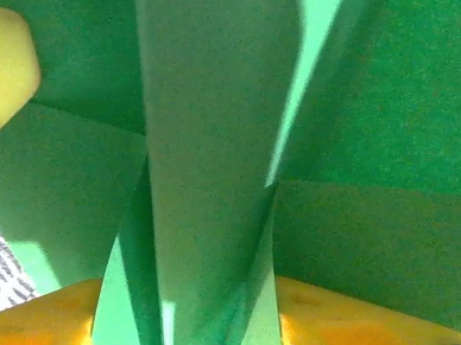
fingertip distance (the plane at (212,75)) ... 0.047 metres
